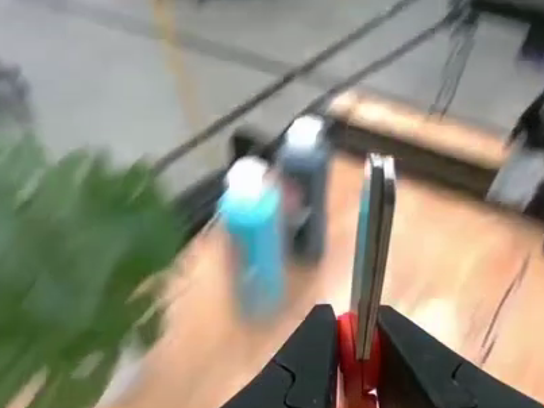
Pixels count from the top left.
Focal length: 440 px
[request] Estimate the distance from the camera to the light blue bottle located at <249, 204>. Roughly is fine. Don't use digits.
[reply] Thirty-four centimetres.
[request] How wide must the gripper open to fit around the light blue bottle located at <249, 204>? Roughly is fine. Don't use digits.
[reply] Four centimetres.
